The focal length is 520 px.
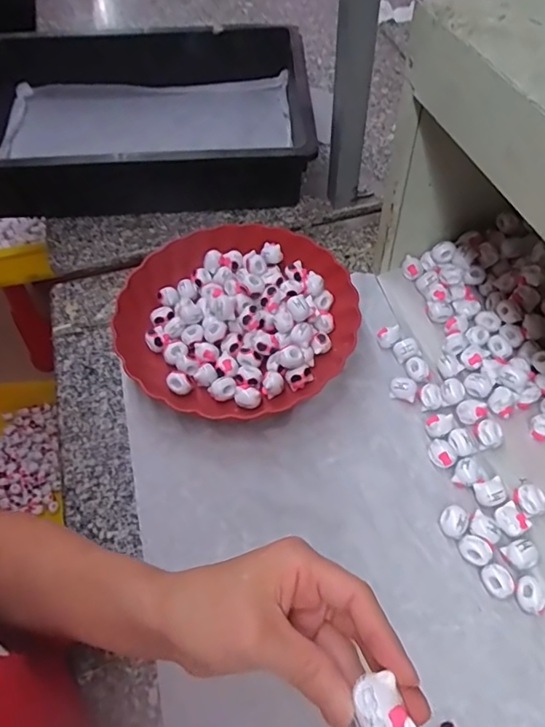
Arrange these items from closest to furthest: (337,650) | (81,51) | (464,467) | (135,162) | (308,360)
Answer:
(337,650) → (464,467) → (308,360) → (135,162) → (81,51)

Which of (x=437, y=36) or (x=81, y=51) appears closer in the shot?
(x=437, y=36)

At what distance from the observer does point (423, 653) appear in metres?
0.396

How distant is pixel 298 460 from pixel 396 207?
265 millimetres

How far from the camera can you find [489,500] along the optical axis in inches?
17.44

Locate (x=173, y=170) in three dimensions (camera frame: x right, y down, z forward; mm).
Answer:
(-114, -223, 598)

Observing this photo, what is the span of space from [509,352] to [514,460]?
0.355 ft

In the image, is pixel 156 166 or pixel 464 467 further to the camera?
pixel 156 166

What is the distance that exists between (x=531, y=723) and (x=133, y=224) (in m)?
0.632

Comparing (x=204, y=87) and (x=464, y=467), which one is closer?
(x=464, y=467)

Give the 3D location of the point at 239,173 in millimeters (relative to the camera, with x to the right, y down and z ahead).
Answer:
(-40, -225, 615)

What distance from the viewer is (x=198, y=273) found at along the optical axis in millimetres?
589

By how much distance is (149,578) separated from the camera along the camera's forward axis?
11.23 inches

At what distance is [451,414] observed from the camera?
0.486 meters

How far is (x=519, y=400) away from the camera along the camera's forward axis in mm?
477

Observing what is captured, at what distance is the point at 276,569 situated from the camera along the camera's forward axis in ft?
0.850

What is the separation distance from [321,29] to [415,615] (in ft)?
3.169

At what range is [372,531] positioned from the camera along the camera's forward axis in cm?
44.5

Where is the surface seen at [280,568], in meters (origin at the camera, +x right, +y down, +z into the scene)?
(0.004, 0.102, 0.259)

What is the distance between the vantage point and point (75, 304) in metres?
0.601

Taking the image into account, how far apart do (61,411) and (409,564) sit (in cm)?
35.8

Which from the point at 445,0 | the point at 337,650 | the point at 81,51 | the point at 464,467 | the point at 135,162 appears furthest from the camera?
the point at 81,51

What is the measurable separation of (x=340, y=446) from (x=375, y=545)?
9.4 centimetres
